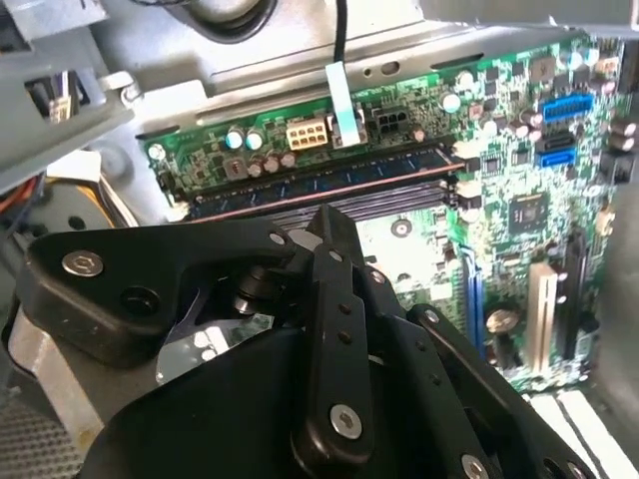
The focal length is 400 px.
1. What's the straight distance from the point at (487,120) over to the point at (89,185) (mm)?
210 millimeters
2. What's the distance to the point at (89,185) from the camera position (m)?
0.211 meters
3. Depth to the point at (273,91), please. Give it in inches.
7.8 inches
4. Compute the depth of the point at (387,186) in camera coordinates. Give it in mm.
210 millimeters
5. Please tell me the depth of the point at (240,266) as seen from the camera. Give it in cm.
10.4 centimeters
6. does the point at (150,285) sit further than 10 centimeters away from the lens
no
